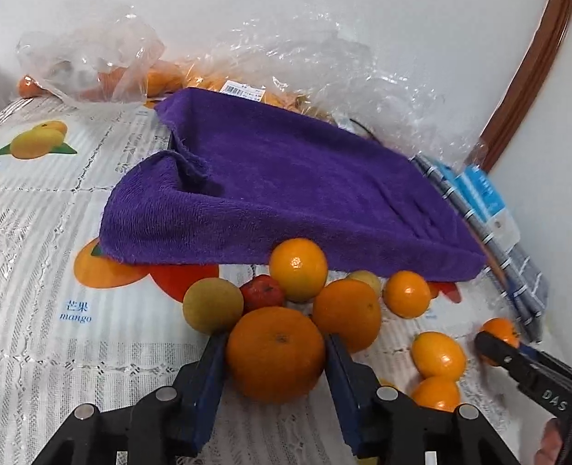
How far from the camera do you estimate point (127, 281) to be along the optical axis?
0.409 ft

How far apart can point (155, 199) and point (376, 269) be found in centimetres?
15.3

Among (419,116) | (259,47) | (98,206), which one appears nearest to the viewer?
(98,206)

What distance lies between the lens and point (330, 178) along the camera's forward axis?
0.292 m

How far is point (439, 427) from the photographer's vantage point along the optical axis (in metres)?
0.057

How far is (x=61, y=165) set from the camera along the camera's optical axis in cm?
16.3

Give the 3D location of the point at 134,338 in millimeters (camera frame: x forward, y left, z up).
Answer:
(106, 68, -45)

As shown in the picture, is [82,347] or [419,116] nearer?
[82,347]

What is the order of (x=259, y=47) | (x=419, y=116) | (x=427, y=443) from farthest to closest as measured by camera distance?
(x=419, y=116), (x=259, y=47), (x=427, y=443)

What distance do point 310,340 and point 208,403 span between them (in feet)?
0.158

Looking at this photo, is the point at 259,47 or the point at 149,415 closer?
the point at 149,415

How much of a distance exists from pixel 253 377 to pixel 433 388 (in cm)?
10.4

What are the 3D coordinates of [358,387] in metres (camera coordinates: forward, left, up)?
(0.076, -0.023, -0.047)

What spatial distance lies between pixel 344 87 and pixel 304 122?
0.166 metres

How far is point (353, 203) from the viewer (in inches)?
10.63

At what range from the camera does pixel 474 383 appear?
164 mm

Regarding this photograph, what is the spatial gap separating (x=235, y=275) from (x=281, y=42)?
1.301 ft

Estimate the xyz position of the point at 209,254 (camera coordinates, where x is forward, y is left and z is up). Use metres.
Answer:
(0.150, 0.041, -0.011)

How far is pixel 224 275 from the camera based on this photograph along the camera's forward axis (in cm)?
15.3

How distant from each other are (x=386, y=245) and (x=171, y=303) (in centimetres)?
14.1

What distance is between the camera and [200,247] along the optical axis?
14.5 centimetres

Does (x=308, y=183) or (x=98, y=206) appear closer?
(x=98, y=206)

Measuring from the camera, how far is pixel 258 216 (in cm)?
14.6
